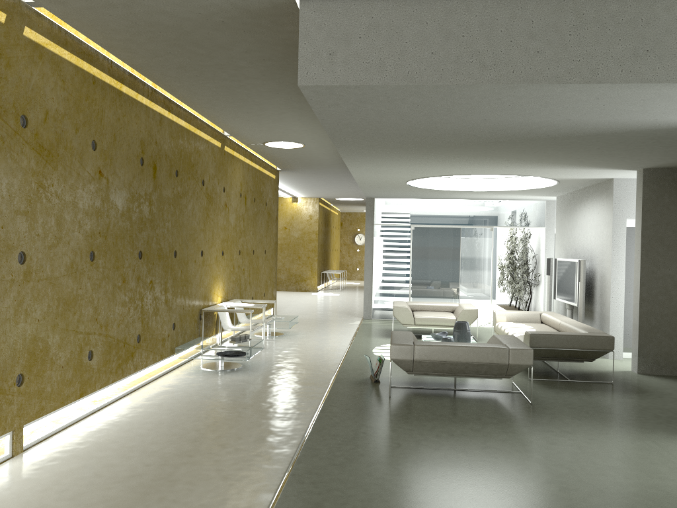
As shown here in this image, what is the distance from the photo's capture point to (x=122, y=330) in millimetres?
5923

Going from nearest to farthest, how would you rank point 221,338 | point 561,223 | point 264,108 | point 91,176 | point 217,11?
point 217,11, point 91,176, point 264,108, point 221,338, point 561,223

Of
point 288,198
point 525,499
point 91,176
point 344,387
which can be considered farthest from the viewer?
point 288,198

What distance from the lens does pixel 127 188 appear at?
597cm

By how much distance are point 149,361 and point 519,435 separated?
4.02 metres

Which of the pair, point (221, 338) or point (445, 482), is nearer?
point (445, 482)

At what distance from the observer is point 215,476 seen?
4.00 m

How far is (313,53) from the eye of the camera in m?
4.07

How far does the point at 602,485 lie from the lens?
13.1ft

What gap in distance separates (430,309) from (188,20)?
7604mm

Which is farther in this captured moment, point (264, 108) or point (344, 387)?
point (264, 108)

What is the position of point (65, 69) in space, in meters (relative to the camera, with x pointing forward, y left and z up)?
(4.81, 2.24, 1.51)

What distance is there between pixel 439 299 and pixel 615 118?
27.2ft

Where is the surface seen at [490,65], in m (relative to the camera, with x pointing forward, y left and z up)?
(3.95, -1.03, 1.27)

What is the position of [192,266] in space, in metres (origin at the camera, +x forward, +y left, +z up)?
(7.92, 1.97, -0.17)

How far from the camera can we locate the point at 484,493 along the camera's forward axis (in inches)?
150

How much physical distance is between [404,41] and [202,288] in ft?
17.5

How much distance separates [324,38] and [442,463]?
3176 mm

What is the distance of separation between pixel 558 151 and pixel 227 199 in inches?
204

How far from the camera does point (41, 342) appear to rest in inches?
180

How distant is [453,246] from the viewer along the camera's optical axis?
12847 millimetres

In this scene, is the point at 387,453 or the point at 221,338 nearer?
the point at 387,453

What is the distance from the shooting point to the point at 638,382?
7206mm
